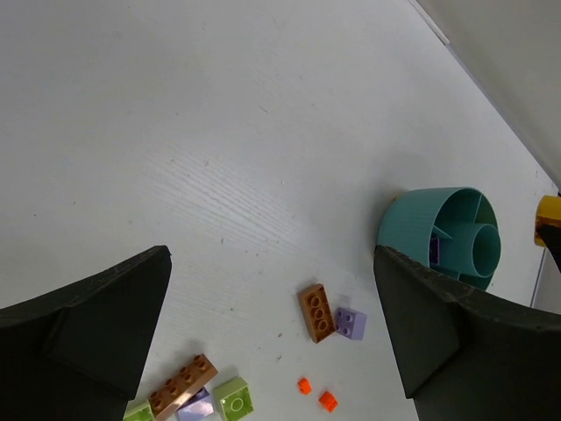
(1) To slide the long brown brick at (x=182, y=384) until it touches the lilac brick at (x=350, y=324), which way, left or right, must the long brown brick at (x=182, y=384) be pushed as seen in the image?
Solution: right
(2) Answer true or false: the long brown brick at (x=182, y=384) is to the right of the lilac brick at (x=350, y=324).
Solution: false
